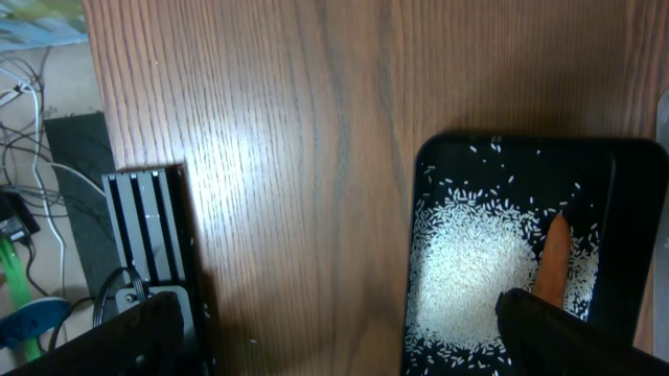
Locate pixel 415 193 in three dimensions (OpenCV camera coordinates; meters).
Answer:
(0.069, 0.004, 0.298)

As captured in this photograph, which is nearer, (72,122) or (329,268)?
(329,268)

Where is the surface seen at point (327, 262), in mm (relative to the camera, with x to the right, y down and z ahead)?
(-9, 70, 320)

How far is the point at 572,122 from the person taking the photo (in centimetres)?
28.3

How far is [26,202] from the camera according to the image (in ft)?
3.295

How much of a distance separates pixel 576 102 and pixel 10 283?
1487mm

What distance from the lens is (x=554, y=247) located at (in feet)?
0.945

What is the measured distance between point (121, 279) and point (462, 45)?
14.34 inches

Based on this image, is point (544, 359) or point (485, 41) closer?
point (544, 359)

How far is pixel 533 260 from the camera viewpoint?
30.3 centimetres

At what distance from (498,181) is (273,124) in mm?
202

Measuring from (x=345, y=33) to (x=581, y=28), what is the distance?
19.0 cm

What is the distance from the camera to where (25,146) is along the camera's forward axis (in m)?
0.973

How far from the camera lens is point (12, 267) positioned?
1040 millimetres

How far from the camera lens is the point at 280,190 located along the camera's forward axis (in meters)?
0.310

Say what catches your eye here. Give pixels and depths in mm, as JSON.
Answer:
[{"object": "black tray", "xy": [629, 193], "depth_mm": 275}, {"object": "wooden table", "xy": [294, 157], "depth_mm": 303}, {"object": "carrot", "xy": [554, 262], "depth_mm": 288}]

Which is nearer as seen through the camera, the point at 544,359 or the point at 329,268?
the point at 544,359

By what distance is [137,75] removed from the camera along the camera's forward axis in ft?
0.974
